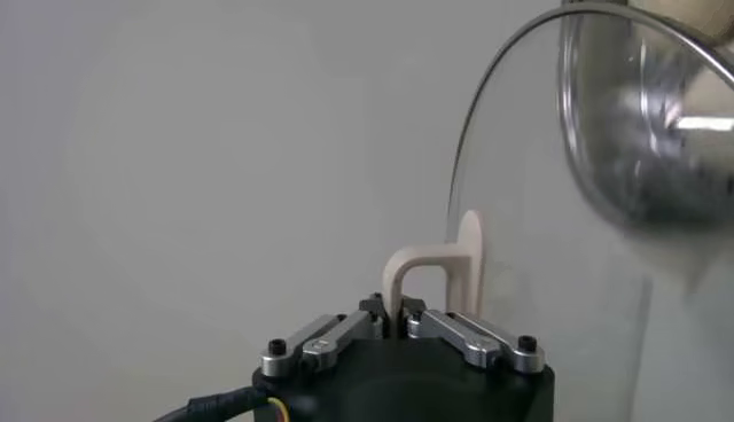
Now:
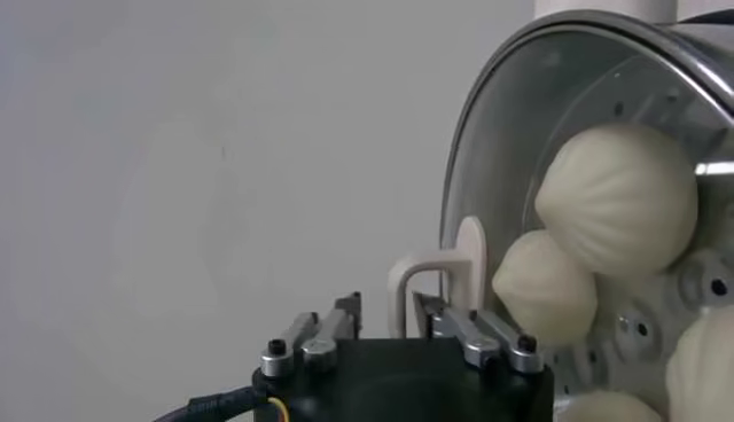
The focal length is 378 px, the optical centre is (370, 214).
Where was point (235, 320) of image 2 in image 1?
[348, 120]
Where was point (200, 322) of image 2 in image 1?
[317, 122]
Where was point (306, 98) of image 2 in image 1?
out of view
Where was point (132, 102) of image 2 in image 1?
out of view
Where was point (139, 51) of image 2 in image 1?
out of view
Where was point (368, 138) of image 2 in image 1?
out of view
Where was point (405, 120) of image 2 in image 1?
out of view
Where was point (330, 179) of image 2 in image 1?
out of view
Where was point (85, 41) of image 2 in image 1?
out of view
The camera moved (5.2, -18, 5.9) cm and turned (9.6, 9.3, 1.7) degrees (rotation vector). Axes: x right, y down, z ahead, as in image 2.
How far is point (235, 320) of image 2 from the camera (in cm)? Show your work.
Same point in image 1: (348, 120)
Lens distortion: small
Corrected for the turn = (348, 120) rotated by (-9.6, -9.3, -1.7) degrees = (285, 185)
Parallax in y = 185 - 320 = -135 px
Pixels from centre = 185 - 214 = -29 px
Depth = (focal length · move down - pixels from centre · move ahead) / parallax = (378 · (-18) - (-29) · 5.9) / (-135) = (-6804 - (-171.1)) / (-135) = -6632.9 / (-135) = 49.1 cm
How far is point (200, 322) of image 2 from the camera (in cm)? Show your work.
Same point in image 1: (317, 122)
Lens distortion: small
Corrected for the turn = (317, 122) rotated by (-9.6, -9.3, -1.7) degrees = (253, 188)
Parallax in y = 188 - 322 = -134 px
Pixels from centre = 188 - 214 = -26 px
Depth = (focal length · move down - pixels from centre · move ahead) / parallax = (378 · (-18) - (-26) · 5.9) / (-134) = (-6804 - (-153.4)) / (-134) = -6650.6 / (-134) = 49.6 cm
